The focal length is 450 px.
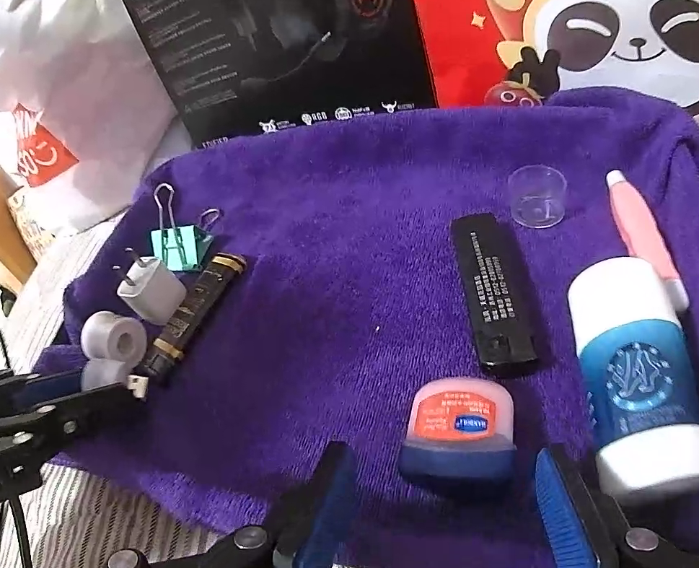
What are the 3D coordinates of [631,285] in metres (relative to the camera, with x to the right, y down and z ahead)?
(0.085, -0.002, 0.116)

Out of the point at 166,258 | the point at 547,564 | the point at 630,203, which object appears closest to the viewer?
the point at 547,564

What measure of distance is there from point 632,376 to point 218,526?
0.427 ft

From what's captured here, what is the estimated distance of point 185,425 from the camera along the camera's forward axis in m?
0.189

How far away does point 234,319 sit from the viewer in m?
0.219

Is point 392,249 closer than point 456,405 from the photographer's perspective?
No

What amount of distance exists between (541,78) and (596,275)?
0.445 ft

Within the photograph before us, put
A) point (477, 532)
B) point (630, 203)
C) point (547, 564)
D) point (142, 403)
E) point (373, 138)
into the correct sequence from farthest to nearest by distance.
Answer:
point (373, 138), point (142, 403), point (630, 203), point (477, 532), point (547, 564)

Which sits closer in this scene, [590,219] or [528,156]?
[590,219]

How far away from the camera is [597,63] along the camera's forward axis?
18.3 centimetres

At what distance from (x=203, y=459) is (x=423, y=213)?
155mm

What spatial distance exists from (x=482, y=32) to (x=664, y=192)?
0.406ft

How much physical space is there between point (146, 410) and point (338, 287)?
117mm

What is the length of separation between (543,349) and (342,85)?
216mm

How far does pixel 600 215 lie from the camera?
182 millimetres

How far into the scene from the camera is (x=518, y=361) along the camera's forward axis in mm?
141

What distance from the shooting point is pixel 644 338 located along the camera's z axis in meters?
0.104

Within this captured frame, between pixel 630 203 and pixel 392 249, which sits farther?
pixel 392 249

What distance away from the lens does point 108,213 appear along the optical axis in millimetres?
378

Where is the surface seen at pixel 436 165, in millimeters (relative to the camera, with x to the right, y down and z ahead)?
(44, -64, 230)

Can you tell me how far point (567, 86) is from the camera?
19.9 centimetres

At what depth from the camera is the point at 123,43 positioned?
11.12 inches

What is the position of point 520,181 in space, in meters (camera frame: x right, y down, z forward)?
(0.083, -0.053, 0.206)
